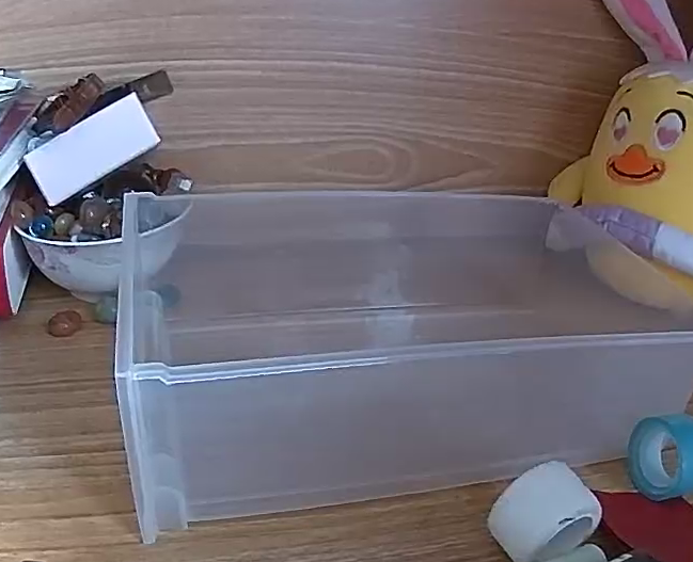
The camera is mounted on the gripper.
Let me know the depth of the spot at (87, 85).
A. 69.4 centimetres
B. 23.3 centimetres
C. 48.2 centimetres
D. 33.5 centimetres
D
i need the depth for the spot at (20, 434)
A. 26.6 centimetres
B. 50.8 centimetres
A
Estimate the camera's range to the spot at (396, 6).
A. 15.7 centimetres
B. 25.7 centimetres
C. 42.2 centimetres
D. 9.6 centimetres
C
